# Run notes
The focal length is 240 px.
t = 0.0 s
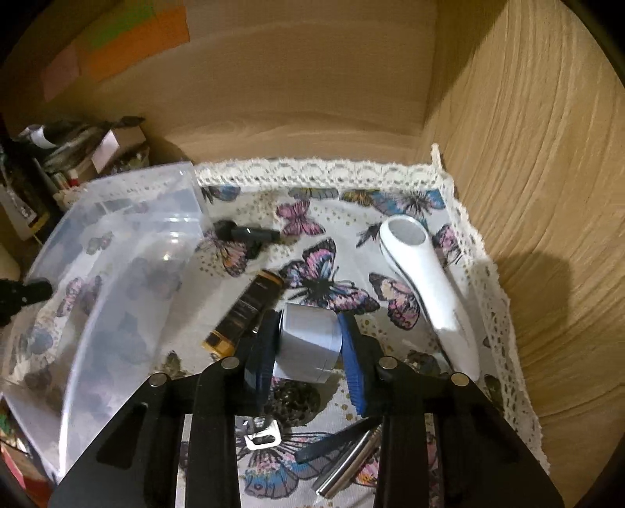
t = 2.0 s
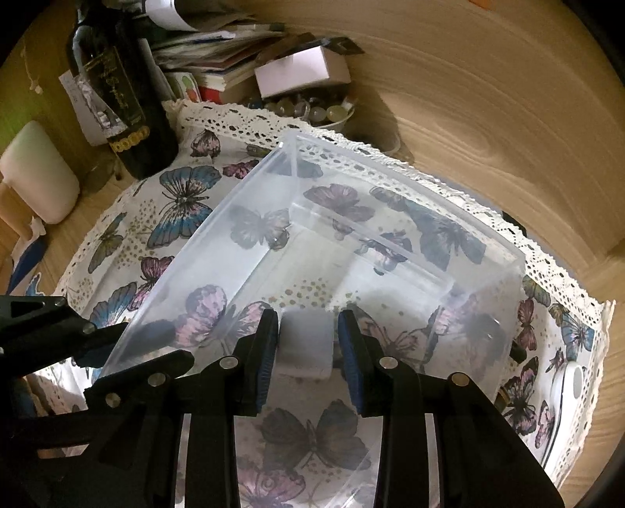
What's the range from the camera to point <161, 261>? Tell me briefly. Roughly 170 mm from the viewpoint.
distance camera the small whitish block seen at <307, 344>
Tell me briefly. 108 mm.
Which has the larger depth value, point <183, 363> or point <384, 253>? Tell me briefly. Probably point <384, 253>.
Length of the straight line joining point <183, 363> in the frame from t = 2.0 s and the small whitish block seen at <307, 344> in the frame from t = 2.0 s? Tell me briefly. 62 mm
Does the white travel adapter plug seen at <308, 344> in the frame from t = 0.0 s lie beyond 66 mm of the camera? Yes
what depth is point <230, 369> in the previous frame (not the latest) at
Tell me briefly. Estimated at 74 mm.
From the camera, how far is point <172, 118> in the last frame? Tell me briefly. Close to 204 mm.
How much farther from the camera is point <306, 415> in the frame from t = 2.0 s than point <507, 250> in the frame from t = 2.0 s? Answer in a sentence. I'd say 28 mm.
